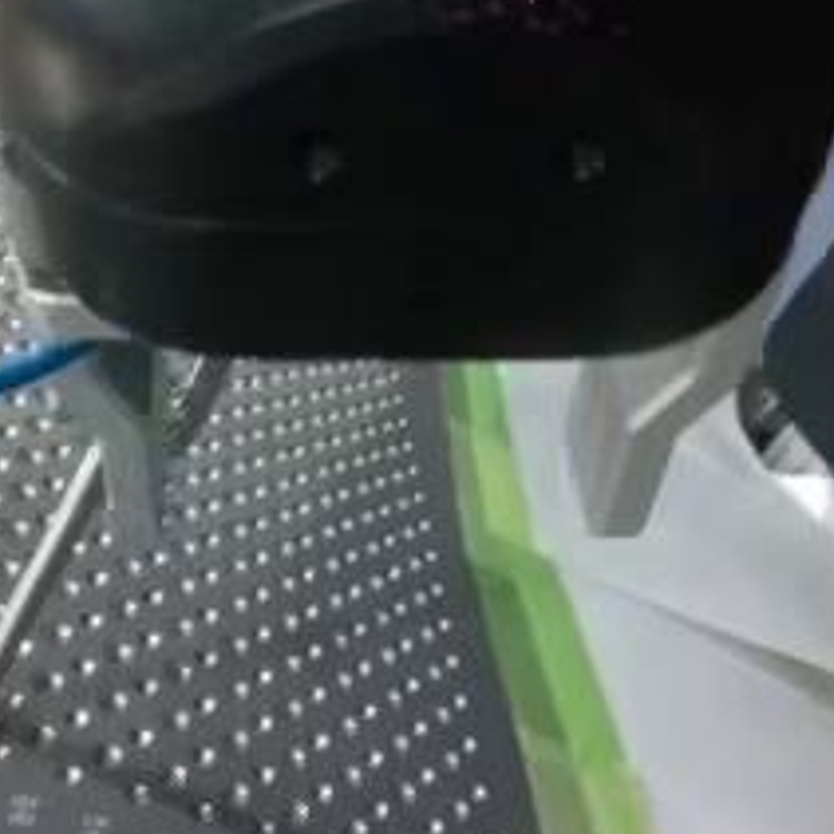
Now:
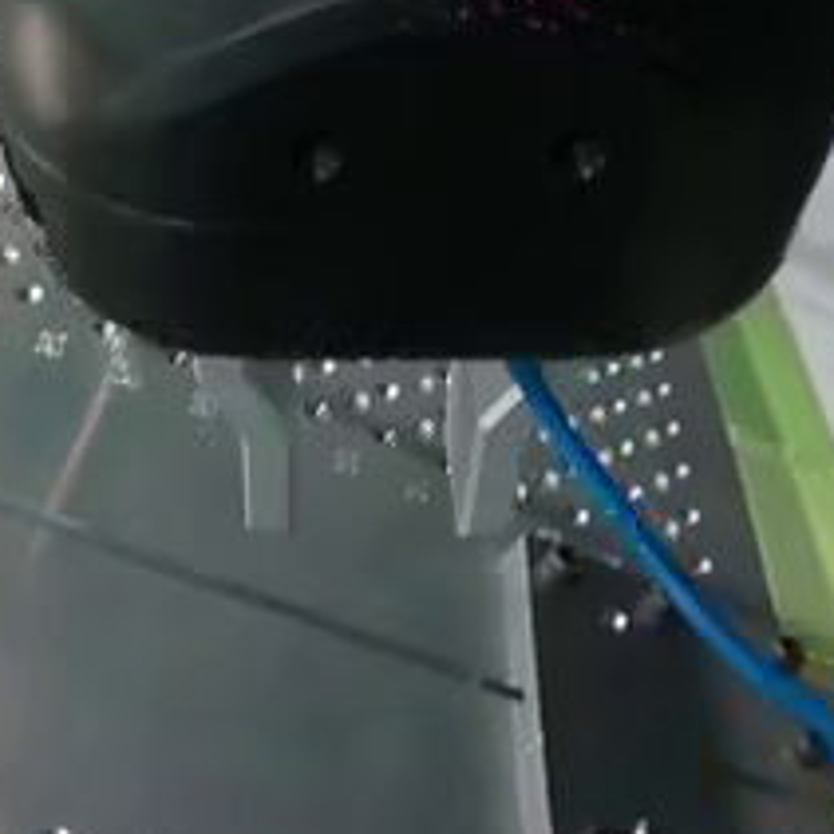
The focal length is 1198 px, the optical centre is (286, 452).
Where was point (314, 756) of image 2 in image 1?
out of view
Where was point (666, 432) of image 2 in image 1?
[463, 751]
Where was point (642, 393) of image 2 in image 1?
[439, 709]
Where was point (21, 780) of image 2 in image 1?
out of view
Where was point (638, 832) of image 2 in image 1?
out of view
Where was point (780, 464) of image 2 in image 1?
[567, 765]
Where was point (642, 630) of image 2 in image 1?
out of view
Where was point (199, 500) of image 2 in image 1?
out of view
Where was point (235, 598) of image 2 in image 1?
out of view
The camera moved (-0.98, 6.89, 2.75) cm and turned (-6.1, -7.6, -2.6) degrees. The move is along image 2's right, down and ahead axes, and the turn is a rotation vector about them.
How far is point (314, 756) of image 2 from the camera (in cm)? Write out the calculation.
Same point in image 1: out of view, so can't triangulate
Depth ~ 24.0 cm
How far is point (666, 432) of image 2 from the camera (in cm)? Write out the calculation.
Same point in image 1: (463, 751)
Lens distortion: small
Without the rotation = (463, 751) rotated by (6.1, 7.6, 2.6) degrees = (613, 636)
Disparity in y = 636 - 432 = 204 px
Pixels from centre = 636 - 452 = 184 px
Depth = (focal length * move down - pixels from centre * move ahead) / disparity = (1198 * 6.89 - 184 * 2.75) / 204 = (8254.22 - 506) / 204 = 7748.22 / 204 = 38.0 cm
